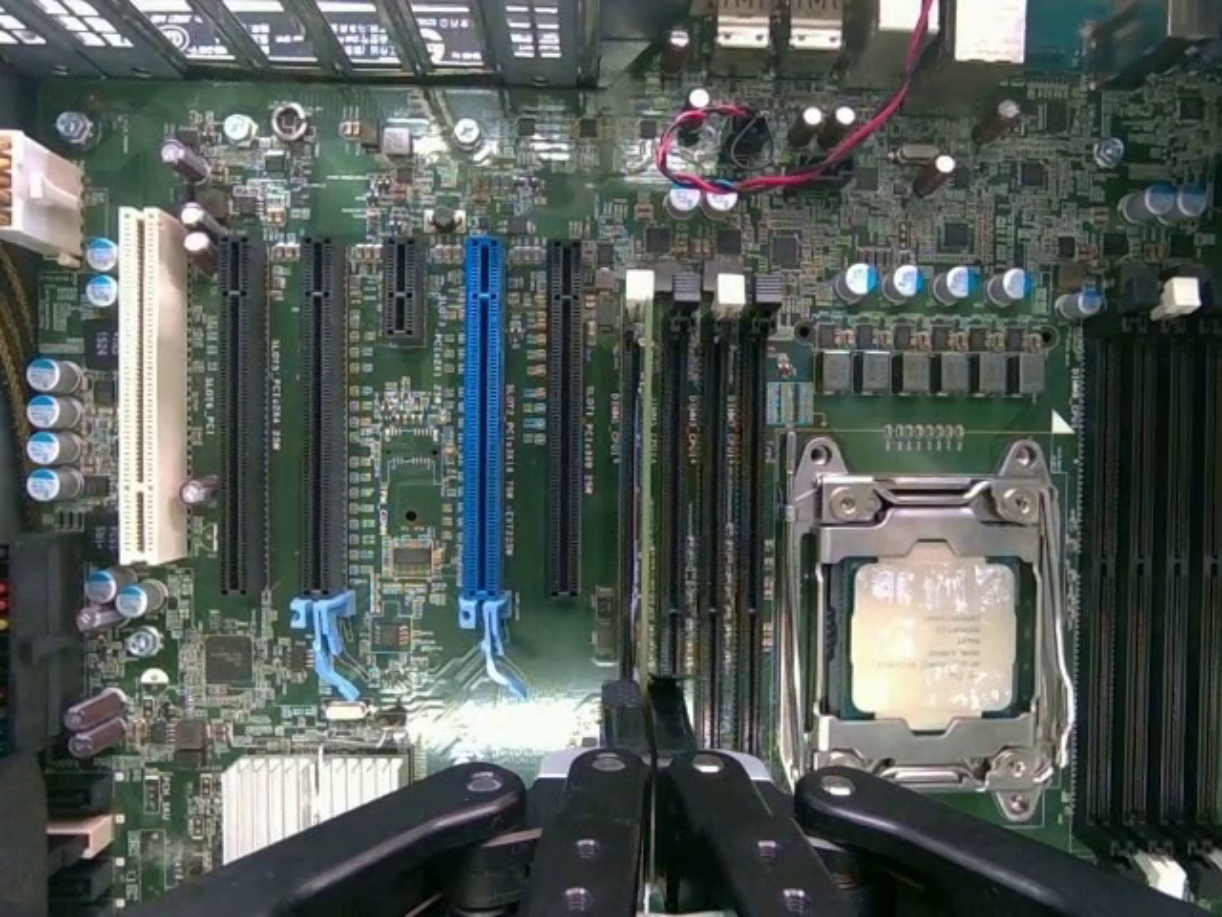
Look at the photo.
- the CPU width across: 4.4 centimeters.
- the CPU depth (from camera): 19.4 centimeters.
